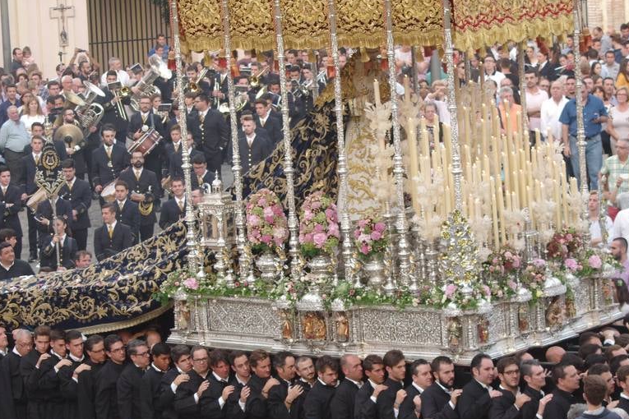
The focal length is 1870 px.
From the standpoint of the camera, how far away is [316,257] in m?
14.7

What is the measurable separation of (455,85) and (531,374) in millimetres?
2703

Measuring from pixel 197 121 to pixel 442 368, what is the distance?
1087 centimetres

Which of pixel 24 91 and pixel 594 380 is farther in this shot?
pixel 24 91

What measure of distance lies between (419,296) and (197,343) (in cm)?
220

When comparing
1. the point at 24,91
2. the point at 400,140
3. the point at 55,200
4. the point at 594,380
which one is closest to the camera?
the point at 594,380

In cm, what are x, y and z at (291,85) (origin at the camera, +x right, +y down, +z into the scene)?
(-31, -170, 2556)

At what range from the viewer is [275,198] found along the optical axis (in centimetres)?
1520

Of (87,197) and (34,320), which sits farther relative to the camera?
(87,197)

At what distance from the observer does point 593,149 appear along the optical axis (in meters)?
20.8

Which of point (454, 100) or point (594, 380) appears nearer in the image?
point (594, 380)

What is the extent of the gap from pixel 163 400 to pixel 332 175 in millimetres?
2376

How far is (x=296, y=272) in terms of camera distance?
48.4ft

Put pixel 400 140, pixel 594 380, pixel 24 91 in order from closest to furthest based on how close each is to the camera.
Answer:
pixel 594 380
pixel 400 140
pixel 24 91

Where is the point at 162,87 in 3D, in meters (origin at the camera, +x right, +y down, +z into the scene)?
(-2.15, -1.72, 26.46)

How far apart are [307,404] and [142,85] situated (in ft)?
40.1

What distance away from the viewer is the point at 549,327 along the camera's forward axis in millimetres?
14746

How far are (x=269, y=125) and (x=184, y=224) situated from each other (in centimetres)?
683

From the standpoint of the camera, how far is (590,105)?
20689mm

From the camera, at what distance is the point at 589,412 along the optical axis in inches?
475

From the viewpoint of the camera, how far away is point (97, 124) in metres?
24.1

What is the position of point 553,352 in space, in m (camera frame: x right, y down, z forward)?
(1.80, 1.07, 14.02)

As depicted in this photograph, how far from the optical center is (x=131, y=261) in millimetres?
16172
